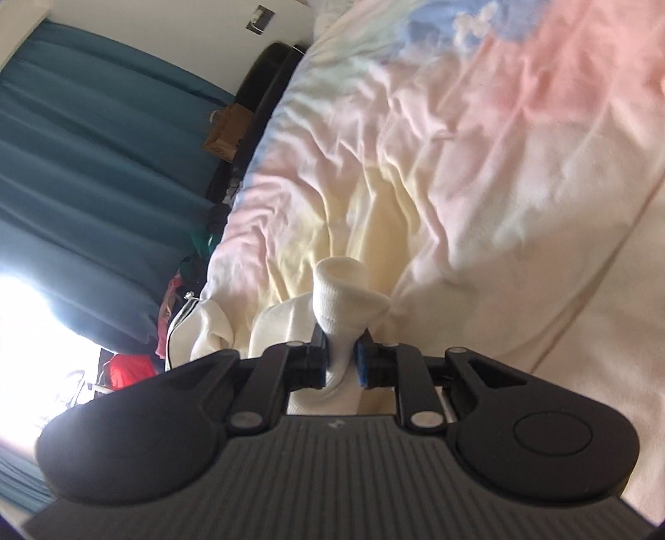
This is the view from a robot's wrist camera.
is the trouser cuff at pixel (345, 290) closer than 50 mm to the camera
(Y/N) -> N
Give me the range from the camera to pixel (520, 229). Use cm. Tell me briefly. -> The z-distance from the camera to pixel (520, 229) is 14.3 cm.
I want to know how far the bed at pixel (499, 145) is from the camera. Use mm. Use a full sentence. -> In camera coordinates, the bed at pixel (499, 145) has a depth of 170 mm.
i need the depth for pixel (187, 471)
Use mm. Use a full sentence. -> In this image, the depth of pixel (187, 471) is roughly 40 mm.
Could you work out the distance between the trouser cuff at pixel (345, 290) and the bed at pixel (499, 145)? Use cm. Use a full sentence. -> The distance from the trouser cuff at pixel (345, 290) to the bed at pixel (499, 145) is 14.2 cm.
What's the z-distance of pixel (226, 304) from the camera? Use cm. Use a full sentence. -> In this image, the depth of pixel (226, 304) is roughly 46.3 cm.
